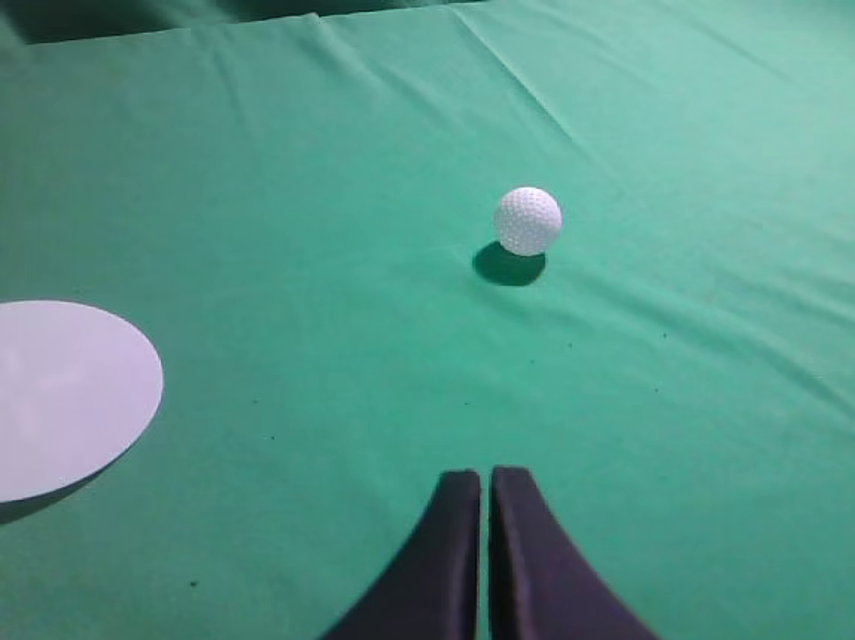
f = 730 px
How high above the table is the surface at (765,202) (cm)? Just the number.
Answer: 0.0
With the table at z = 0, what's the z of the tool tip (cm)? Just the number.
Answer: 16.4
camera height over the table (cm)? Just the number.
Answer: 27.1
